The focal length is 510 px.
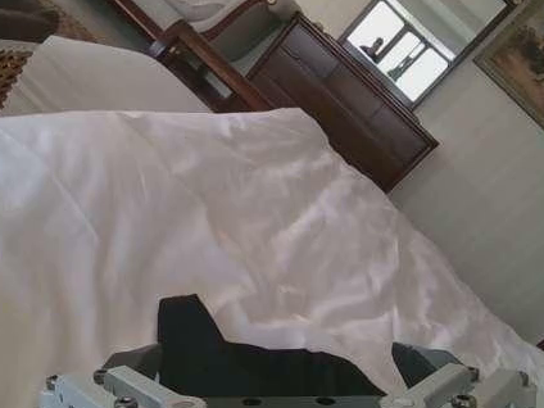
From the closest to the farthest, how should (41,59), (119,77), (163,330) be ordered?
(163,330) < (41,59) < (119,77)

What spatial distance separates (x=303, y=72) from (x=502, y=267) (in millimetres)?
1915

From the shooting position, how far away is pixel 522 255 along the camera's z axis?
3.50 m

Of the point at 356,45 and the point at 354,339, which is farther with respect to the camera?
the point at 356,45

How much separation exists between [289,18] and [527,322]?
261.6 cm

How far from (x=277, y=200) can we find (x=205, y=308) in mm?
412

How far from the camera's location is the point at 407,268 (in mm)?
1124

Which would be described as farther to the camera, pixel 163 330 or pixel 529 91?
pixel 529 91

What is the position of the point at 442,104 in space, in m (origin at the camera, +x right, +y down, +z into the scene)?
(1.122, -0.653, 3.441)

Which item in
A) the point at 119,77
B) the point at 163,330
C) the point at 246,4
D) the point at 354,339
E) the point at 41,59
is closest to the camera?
the point at 163,330

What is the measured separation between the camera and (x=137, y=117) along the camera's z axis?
23.52 inches

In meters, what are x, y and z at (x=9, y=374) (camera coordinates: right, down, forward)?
(-0.136, 0.088, 0.251)

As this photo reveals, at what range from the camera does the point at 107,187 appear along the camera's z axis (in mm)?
417

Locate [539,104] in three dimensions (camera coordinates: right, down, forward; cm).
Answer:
(169.6, -62.7, 331.5)

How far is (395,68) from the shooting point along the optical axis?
11.249 ft

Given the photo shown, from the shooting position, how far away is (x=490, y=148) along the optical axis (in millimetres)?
3424

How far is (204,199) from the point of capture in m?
0.59

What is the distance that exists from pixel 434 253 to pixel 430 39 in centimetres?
221.4

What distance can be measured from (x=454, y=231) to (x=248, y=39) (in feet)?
6.25

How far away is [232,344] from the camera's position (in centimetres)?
42.5

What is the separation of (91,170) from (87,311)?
13.5 cm

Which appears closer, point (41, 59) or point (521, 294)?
point (41, 59)

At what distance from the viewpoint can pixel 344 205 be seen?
44.15 inches
